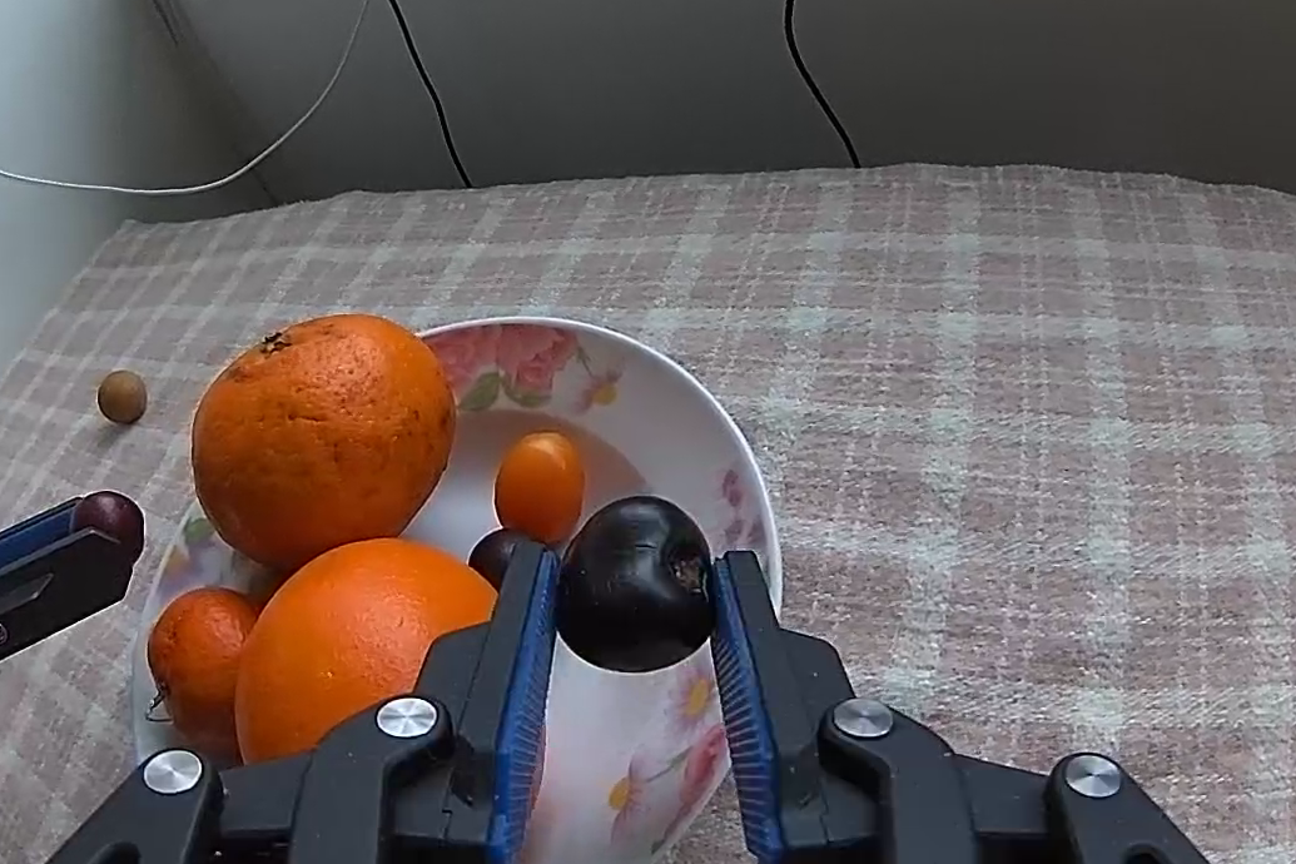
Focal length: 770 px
### Someone faces the lens and wants the mandarin near (198, 661). Starting from the kumquat, which way should they reach, their right or left?
right

### Counting objects from the left edge of the photo, would the mandarin near (198, 661) be counted before the kumquat?
yes

